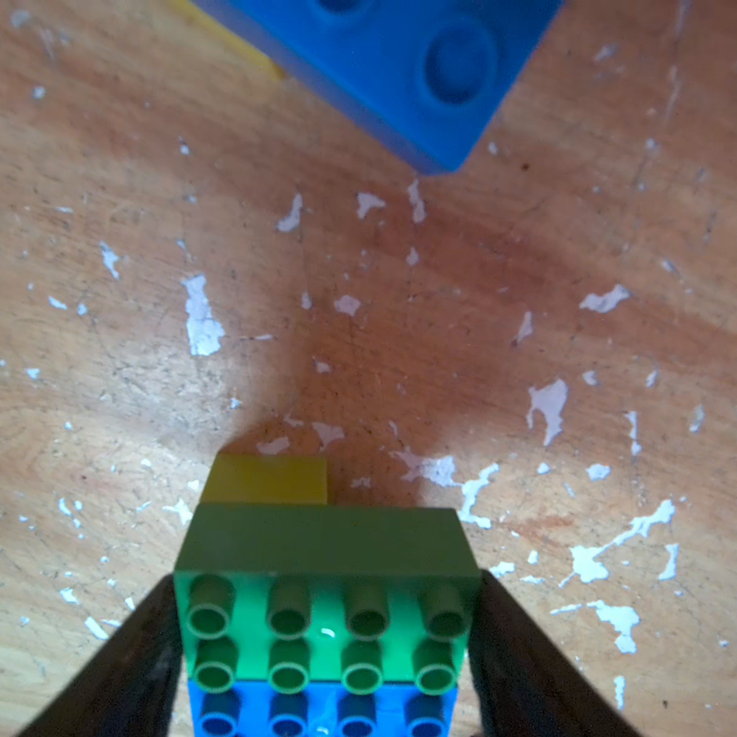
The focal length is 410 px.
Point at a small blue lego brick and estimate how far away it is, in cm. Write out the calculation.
Pixel: (252, 710)
Edge pixels: (191, 708), (453, 708)
Span in pixels = 453 - 191 = 262 px
Actual span: about 6.1 cm
Distance from the camera = focal length * actual span / span in pixels = 410 * 6.1 / 262 = 9.5 cm
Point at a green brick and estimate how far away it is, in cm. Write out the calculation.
Pixel: (301, 559)
Edge pixels: (176, 596), (475, 600)
Span in pixels = sqrt((475 - 176)^2 + (600 - 596)^2) = 299 px
Actual span: about 6.2 cm
Distance from the camera = focal length * actual span / span in pixels = 410 * 6.2 / 299 = 8.5 cm
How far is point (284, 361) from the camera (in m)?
0.110
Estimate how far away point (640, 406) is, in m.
0.116
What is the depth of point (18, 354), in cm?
10.9
